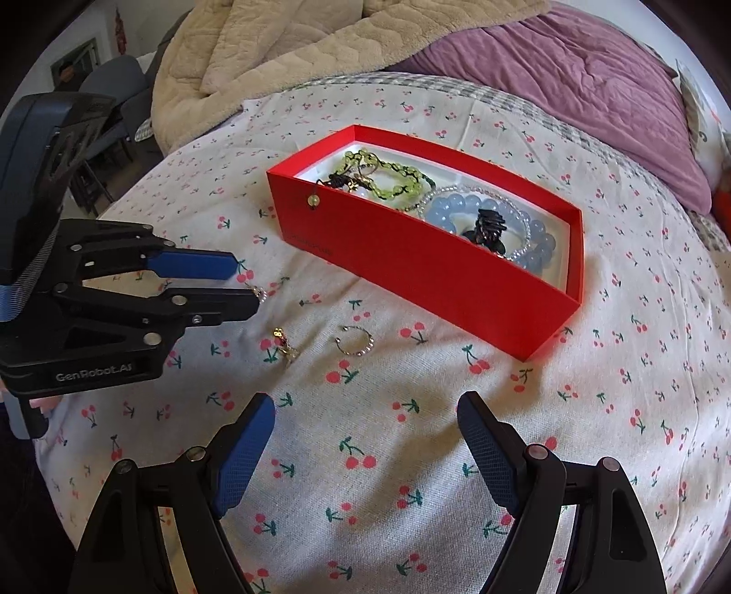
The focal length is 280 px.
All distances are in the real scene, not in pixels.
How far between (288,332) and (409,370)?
0.222 feet

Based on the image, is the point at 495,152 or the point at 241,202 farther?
the point at 495,152

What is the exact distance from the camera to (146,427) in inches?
4.63

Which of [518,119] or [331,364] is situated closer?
[331,364]

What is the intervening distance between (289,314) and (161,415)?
0.323ft

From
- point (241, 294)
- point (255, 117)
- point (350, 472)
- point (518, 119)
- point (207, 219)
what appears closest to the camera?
point (350, 472)

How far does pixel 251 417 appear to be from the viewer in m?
0.092

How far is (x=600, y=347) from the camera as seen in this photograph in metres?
0.132

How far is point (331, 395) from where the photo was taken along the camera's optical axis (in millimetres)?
130

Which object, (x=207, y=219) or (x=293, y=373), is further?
(x=207, y=219)

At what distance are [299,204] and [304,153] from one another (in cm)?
4.3

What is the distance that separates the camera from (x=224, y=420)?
0.123 meters

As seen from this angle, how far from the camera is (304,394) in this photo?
0.131m

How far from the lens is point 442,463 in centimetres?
11.1

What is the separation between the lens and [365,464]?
0.115 metres

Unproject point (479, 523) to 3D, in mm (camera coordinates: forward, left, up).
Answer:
(92, -49, -88)

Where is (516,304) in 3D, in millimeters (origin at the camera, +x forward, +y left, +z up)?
(115, -68, 8)

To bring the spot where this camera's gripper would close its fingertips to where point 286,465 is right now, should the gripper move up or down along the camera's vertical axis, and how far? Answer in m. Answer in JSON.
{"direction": "down", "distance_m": 0.029}

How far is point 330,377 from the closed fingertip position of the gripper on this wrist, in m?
0.022

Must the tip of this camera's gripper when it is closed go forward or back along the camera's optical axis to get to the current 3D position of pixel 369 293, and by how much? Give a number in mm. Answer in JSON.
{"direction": "forward", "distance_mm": 32}

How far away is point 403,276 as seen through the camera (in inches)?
5.77

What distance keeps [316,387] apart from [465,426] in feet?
0.234

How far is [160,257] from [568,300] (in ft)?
0.679

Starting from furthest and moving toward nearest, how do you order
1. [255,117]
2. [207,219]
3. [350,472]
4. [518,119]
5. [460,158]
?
[255,117], [518,119], [207,219], [460,158], [350,472]

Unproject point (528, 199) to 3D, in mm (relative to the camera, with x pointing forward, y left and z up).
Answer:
(151, -107, 81)

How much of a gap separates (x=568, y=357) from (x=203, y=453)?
17.6cm

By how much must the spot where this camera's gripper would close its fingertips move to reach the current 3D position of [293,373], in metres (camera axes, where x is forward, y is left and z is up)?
(0.008, 0.038, 0.011)
